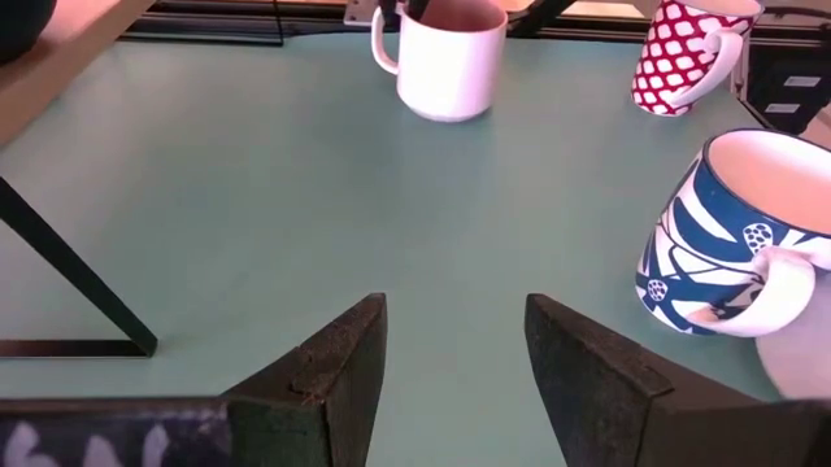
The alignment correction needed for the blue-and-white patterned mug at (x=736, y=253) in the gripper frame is 0.15 metres right and 0.02 metres down.
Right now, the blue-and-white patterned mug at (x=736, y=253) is 0.18 metres from the gripper tips.
